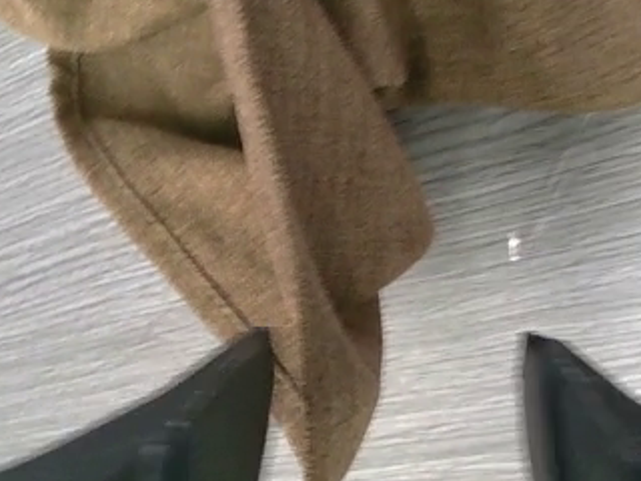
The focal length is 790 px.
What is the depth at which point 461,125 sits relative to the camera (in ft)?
0.725

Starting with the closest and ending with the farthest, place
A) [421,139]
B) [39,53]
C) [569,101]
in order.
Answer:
[569,101] → [421,139] → [39,53]

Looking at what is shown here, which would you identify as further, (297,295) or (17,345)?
(17,345)

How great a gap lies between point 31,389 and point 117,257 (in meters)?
0.082

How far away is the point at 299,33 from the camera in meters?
0.164

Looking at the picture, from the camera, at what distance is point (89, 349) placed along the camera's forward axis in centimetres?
31.2

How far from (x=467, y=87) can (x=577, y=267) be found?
2.60 inches

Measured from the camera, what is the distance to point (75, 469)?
83 millimetres

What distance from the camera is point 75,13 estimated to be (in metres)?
0.233

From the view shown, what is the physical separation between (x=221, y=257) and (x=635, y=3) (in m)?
0.123

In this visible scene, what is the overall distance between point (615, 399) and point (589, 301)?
12.3 centimetres

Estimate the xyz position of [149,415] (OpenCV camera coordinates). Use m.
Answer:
(-0.022, 0.022, 0.102)

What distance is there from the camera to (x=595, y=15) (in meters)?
0.168

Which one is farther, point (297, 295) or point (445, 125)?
point (445, 125)

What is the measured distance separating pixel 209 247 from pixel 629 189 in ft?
0.380

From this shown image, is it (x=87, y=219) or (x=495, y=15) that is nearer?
(x=495, y=15)

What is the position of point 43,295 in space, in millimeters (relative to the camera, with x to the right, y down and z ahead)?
(-105, 21, 313)

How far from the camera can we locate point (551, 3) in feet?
0.553

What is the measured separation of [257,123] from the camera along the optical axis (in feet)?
0.511

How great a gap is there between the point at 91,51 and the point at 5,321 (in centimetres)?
13.5

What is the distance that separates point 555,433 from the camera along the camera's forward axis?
125mm

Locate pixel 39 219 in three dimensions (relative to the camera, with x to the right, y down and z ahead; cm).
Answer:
(-10.2, -0.8, 30.2)

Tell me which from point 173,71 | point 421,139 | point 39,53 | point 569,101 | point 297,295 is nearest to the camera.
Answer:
point 297,295
